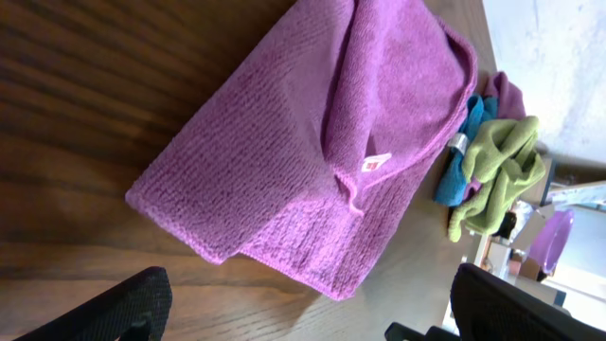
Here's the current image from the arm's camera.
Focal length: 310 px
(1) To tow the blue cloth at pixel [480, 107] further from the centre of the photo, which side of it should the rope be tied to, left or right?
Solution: right
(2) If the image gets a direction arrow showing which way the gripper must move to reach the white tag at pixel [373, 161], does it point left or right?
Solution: right
